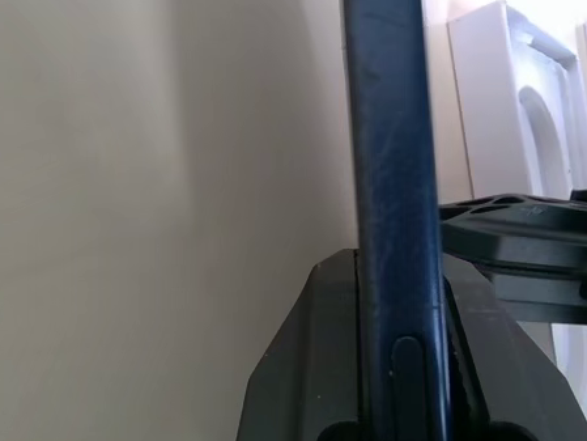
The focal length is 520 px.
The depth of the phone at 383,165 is 6.1 cm.
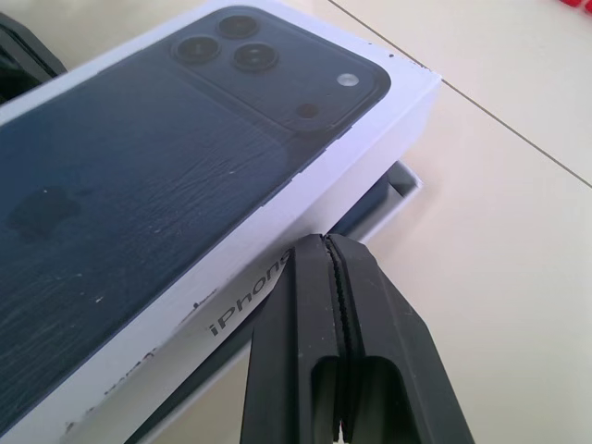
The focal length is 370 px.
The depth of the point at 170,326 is 7.4 cm.
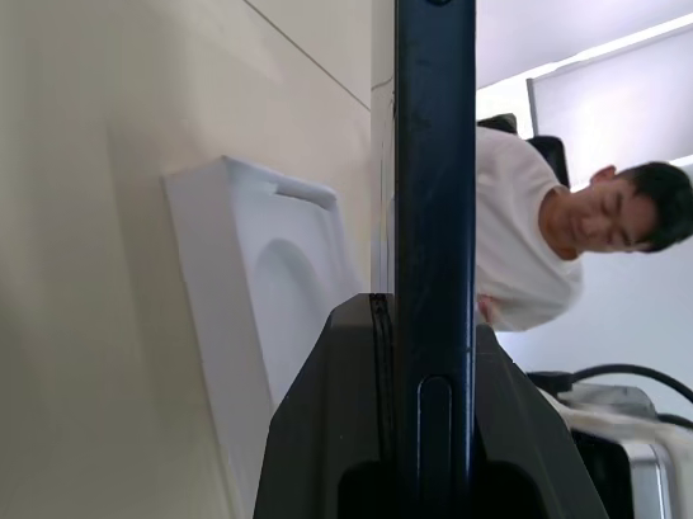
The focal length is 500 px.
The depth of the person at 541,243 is 93.7 cm.
